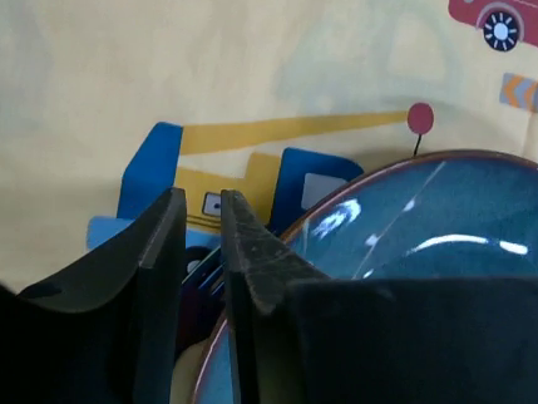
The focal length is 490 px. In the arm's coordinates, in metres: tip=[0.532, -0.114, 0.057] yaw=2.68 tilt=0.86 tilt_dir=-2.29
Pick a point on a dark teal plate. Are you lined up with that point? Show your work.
Dark teal plate: at (454, 212)
Spot straight below the gripper: (177, 183)
Gap right in the image ≈ 0.111 m
Gap up in the image ≈ -0.015 m
Image right, in the arm's axes = (cos(yaw), sin(yaw)) = (cos(2.68), sin(2.68)) = (-0.895, 0.445)
Image up, in the arm's axes = (-sin(yaw), cos(yaw)) = (-0.445, -0.895)
Move = gap right × image right + gap up × image up = 0.111 × (-0.895, 0.445) + (-0.015) × (-0.445, -0.895) = (-0.093, 0.063) m
Target = tip + move = (0.532, -0.114) + (-0.093, 0.063) = (0.439, -0.051) m
Distance to move = √((-0.093)² + 0.063²) = 0.112 m
Lined up (within 0.02 m)? 0.112 ≥ 0.02, so no
